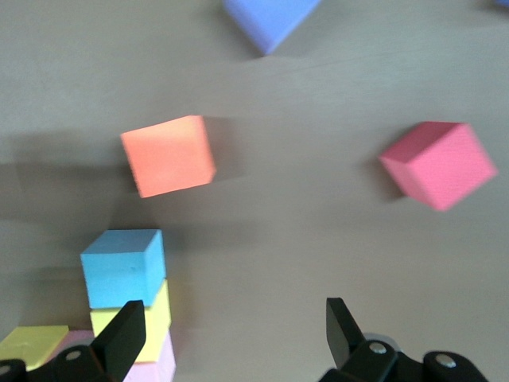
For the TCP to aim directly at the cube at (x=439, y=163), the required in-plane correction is 0.18 meters to the right and 0.07 meters up.
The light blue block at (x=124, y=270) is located 0.17 meters from the end effector's fingertips.
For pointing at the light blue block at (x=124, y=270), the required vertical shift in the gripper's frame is down.
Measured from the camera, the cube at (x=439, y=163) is 0.28 meters away.
